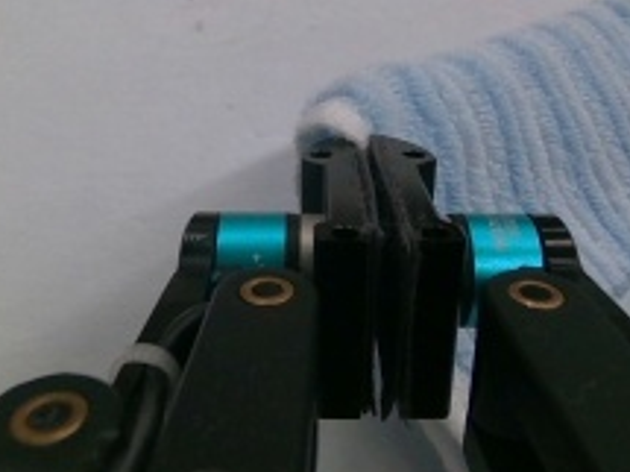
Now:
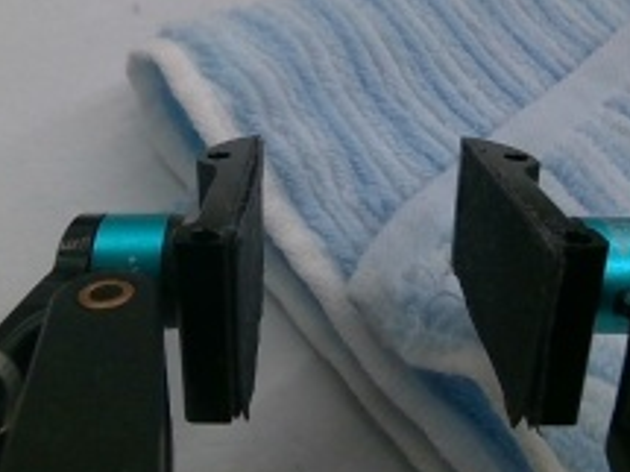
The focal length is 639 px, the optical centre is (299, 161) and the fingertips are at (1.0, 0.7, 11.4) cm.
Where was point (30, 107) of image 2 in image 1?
[100, 121]
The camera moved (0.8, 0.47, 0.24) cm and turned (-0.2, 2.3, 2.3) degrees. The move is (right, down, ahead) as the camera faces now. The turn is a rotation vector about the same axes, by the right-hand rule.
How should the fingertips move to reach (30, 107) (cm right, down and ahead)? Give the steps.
In image 1: (100, 121)
Lens distortion: small
With the camera's turn undone = (100, 121) rotated by (0.2, -2.3, -2.3) degrees = (70, 127)
Disparity in x = 70 - 30 = 40 px
Pixels from centre = 70 - 299 = -229 px
Depth = (focal length * move right - pixels from centre * move ahead) / disparity = (639 * 0.8 - (-229) * 0.24) / 40 = (511.2 - (-54.96)) / 40 = 566.16 / 40 = 14.2 cm
Right of the camera = (x - centre x) * depth / focal length = (30 - 299) * 14.2 / 639 = -6.0 cm
Down from the camera = (y - centre y) * depth / focal length = (107 - 161) * 14.2 / 639 = -1.2 cm
Offset = (right, down, depth) - fingertips = (-6.0, -1.2, 14.2) - (1.0, 0.7, 11.4) = (-7.0, -1.9, 2.8) cm
Between the fingers? no
